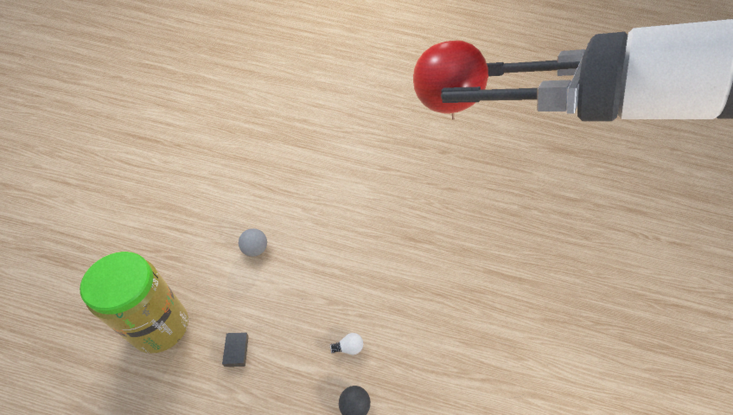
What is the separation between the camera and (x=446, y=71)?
0.383m

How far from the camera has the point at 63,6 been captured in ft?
3.213

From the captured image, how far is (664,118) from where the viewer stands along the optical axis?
0.328 m

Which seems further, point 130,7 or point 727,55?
point 130,7

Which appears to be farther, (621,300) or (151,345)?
(621,300)

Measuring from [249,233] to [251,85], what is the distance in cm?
39.9

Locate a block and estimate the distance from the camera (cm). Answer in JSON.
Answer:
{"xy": [235, 349], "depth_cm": 53.9}

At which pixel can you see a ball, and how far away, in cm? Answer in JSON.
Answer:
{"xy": [252, 242], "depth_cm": 60.6}

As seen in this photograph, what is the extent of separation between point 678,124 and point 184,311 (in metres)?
1.048

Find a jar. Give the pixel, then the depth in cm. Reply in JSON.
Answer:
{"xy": [134, 302], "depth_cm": 43.4}

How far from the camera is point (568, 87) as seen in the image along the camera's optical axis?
1.032 feet

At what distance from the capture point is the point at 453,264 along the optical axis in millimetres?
656

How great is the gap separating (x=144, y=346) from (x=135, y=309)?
3.91 inches

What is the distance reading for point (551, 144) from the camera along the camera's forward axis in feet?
2.738

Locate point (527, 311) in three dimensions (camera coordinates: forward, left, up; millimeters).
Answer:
(619, -243, -157)

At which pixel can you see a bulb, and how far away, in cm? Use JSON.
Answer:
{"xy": [348, 344], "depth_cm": 54.4}

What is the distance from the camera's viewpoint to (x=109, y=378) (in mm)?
522

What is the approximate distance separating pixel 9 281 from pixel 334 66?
0.700 m

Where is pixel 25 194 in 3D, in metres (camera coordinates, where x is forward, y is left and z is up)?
(0.669, 0.556, 0.020)

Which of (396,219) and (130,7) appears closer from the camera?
(396,219)

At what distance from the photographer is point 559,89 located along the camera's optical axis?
0.320 metres
